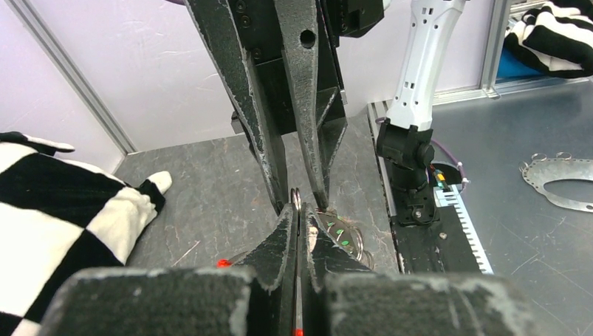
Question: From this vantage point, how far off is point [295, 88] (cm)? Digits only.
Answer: 15.1

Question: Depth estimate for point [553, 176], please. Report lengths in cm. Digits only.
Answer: 55.0

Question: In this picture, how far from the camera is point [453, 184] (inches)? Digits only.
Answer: 23.3

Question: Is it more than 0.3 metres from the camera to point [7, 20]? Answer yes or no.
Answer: yes

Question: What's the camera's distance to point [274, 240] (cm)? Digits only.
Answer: 10.0

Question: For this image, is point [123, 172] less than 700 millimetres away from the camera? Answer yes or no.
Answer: no

